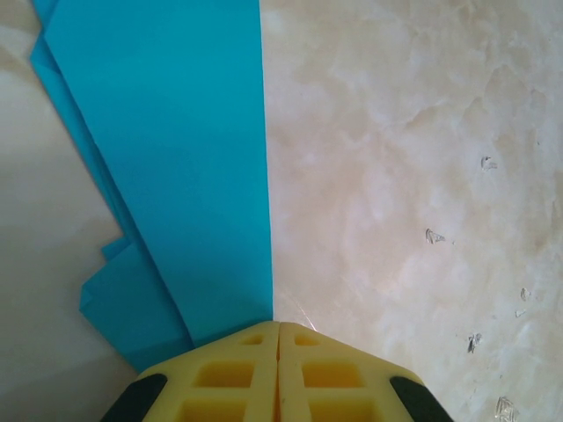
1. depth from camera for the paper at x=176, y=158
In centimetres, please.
Around 8.0 cm
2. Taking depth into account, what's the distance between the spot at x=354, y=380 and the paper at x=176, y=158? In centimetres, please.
Around 6.2 cm
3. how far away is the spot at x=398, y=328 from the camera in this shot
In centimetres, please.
Around 12.3 cm
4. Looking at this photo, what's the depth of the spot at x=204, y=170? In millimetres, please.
Around 84 mm
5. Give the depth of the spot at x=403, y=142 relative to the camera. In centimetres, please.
Around 12.8 cm
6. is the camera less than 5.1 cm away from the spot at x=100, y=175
No
